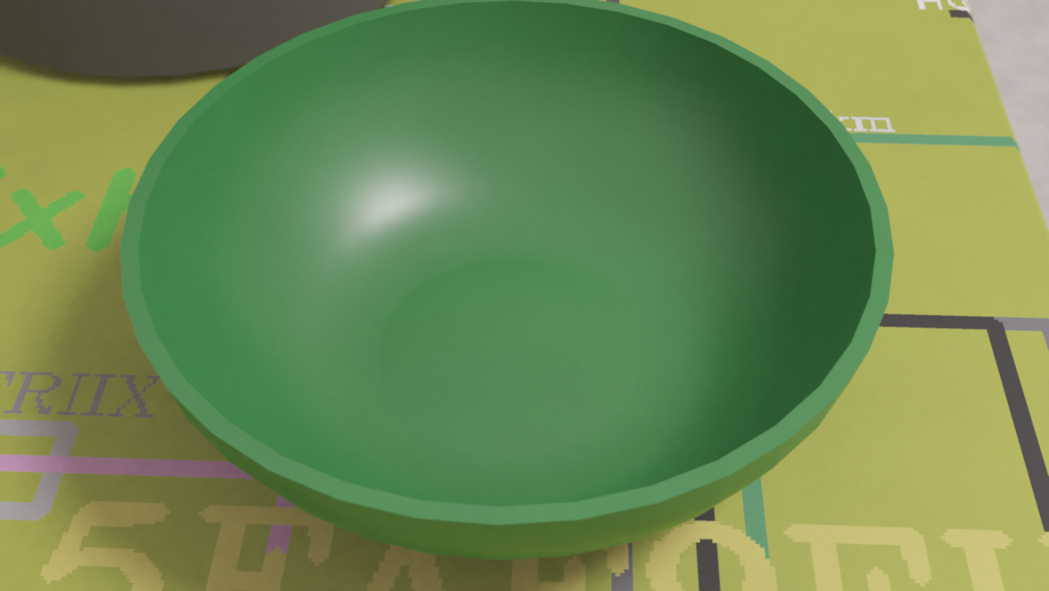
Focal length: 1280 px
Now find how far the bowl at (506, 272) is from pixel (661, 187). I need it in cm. Measured point to point, pixel (661, 187) and the bowl at (506, 272) are 3.7 centimeters apart.
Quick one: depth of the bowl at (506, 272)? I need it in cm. From the lens, the bowl at (506, 272) is about 26.5 centimeters away.
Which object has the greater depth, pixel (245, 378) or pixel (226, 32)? Of pixel (245, 378) and pixel (226, 32), the camera is farther from pixel (226, 32).
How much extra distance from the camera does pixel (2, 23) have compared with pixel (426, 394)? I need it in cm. The depth of pixel (2, 23) exceeds that of pixel (426, 394) by 6.7 centimeters.
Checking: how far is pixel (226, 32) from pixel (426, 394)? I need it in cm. The 3D distance between pixel (226, 32) and pixel (426, 394) comes to 11.7 centimeters.
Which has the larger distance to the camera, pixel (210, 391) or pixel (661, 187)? Between pixel (210, 391) and pixel (661, 187), the object deeper in the scene is pixel (661, 187).
